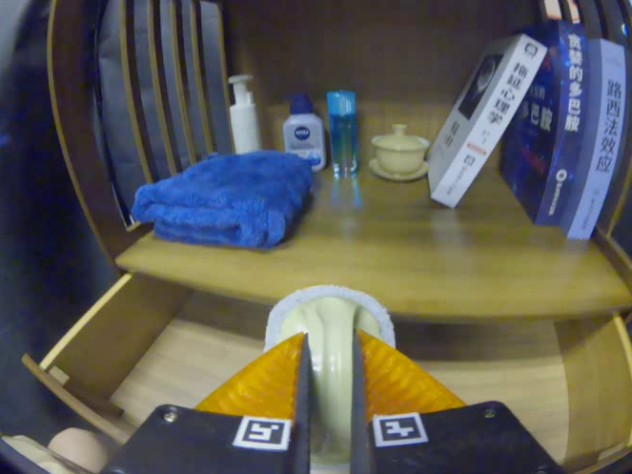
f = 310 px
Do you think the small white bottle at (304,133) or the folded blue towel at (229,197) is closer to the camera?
The folded blue towel
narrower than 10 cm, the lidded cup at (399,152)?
Yes
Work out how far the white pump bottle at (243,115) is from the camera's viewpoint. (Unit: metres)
0.438 m
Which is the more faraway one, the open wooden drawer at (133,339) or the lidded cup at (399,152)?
The lidded cup
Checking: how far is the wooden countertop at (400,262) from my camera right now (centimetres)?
26.9 cm
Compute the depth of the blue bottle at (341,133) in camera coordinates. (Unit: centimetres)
41.7 cm
